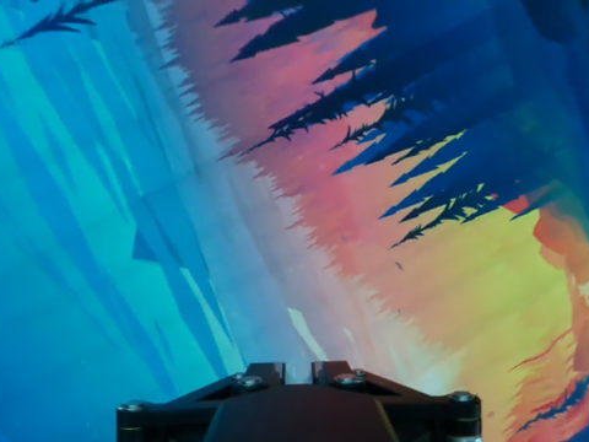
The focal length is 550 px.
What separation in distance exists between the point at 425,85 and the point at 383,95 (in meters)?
0.039

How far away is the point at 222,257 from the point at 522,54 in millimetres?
308

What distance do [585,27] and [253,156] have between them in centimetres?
32.6

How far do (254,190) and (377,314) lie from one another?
5.97 inches

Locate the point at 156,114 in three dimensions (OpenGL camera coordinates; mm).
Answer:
(-97, 74, -391)

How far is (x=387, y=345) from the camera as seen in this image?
0.476 meters

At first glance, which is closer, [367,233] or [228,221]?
[228,221]

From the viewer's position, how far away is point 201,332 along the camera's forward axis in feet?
1.388

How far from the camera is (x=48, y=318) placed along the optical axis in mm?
388

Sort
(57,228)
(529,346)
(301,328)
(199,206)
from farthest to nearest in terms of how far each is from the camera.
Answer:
(529,346)
(301,328)
(199,206)
(57,228)

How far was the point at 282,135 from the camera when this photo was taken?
16.61 inches

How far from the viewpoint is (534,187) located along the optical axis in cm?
50.1

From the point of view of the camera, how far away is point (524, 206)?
50.1 cm

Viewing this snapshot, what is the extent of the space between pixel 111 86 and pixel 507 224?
0.350 metres

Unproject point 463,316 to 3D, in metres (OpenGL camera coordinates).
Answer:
(0.152, -0.086, -0.496)

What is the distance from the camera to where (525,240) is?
1.661ft

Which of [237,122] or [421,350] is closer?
[237,122]

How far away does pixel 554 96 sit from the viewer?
495 mm

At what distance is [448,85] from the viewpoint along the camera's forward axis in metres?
0.461

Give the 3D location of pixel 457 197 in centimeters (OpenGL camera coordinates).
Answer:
(14.0, 2.1, -47.7)

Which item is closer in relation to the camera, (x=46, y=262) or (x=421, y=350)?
(x=46, y=262)

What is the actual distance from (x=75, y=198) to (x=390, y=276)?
0.254 metres

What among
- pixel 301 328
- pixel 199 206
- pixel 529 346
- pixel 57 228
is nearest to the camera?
pixel 57 228
